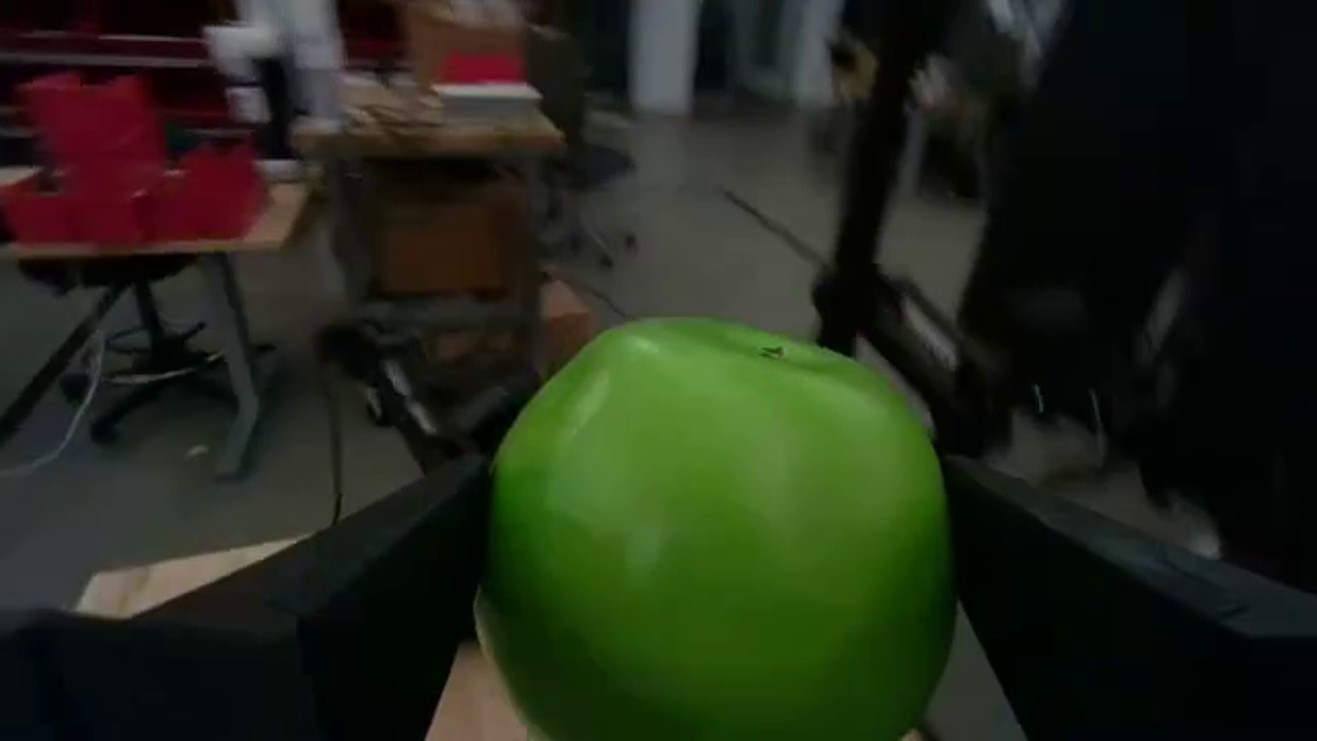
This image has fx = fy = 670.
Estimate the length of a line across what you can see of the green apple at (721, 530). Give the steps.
Actual size ≈ 6.3 cm
Edges: (492, 530), (947, 530)
Apparent size = 947 − 492 = 455 px
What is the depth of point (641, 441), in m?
0.09
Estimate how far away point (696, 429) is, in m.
0.09
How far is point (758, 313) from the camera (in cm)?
306.7
